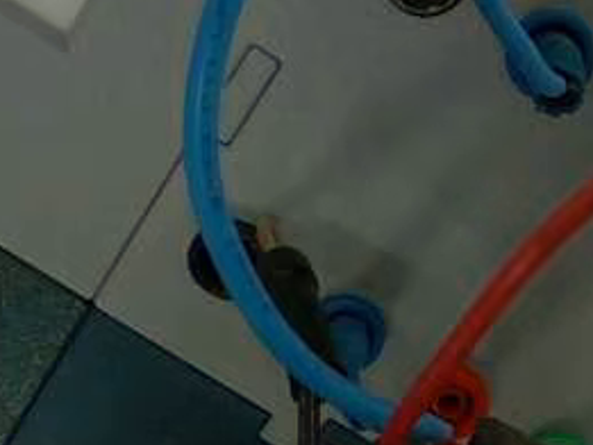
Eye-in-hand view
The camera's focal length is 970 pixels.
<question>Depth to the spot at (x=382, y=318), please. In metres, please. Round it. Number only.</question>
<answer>0.16</answer>
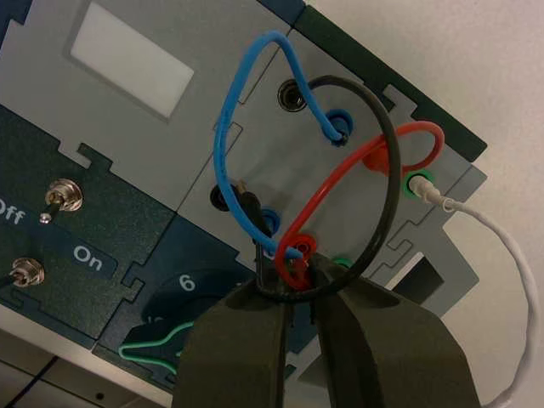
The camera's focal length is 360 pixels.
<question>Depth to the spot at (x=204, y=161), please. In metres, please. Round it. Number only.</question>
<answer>0.17</answer>
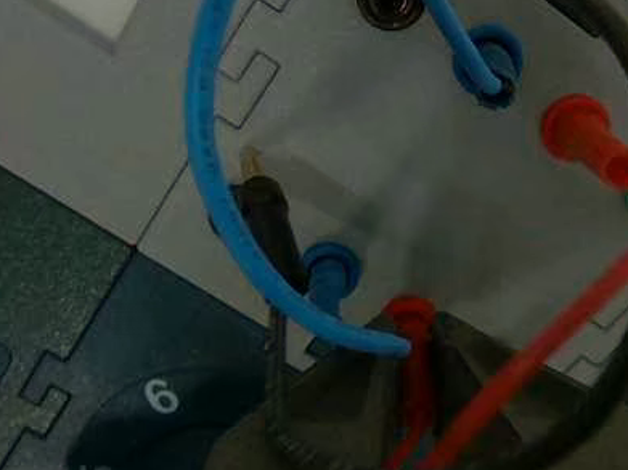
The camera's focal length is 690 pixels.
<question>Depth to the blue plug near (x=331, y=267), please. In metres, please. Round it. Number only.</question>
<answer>0.15</answer>
